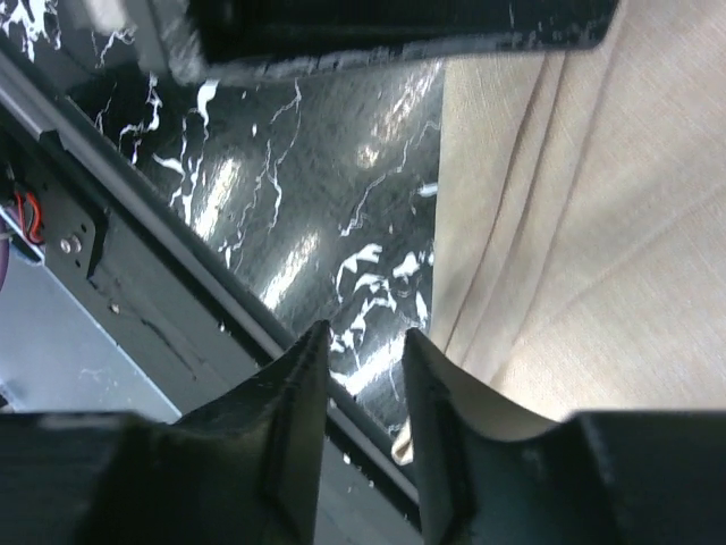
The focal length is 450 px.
Prompt: Work out how far left or right the cloth at (581, 300) is from the claw.
Response: right 8.0 cm

Prompt: How far does the TCP still need to travel forward to reach the level of the cloth at (581, 300)?
Response: 1.6 cm

